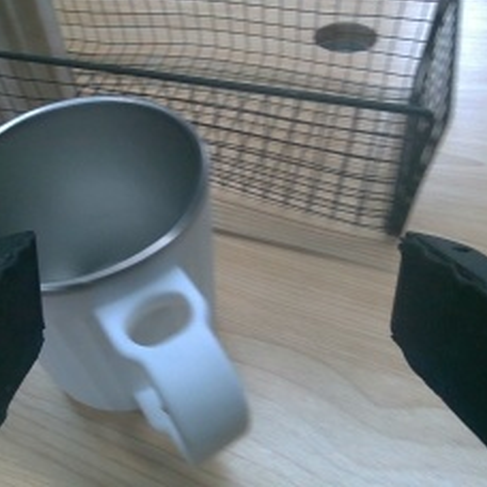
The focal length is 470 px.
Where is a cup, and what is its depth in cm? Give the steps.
Pixel: (88, 174)
Edge pixels: (57, 104), (107, 408)
Apparent span = sqrt((107 - 57)**2 + (408 - 104)**2) = 308 px
Real span ~ 12.0 cm
Distance = focal length * real span / apparent span = 470 * 12.0 / 308 = 18.3 cm
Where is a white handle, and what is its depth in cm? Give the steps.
Pixel: (189, 394)
Edge pixels: (142, 287), (218, 450)
Apparent span = sqrt((218 - 142)**2 + (450 - 287)**2) = 180 px
Real span ~ 4.6 cm
Distance = focal length * real span / apparent span = 470 * 4.6 / 180 = 12.0 cm
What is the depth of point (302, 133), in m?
0.296
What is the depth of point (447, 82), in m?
0.201
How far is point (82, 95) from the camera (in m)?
0.367
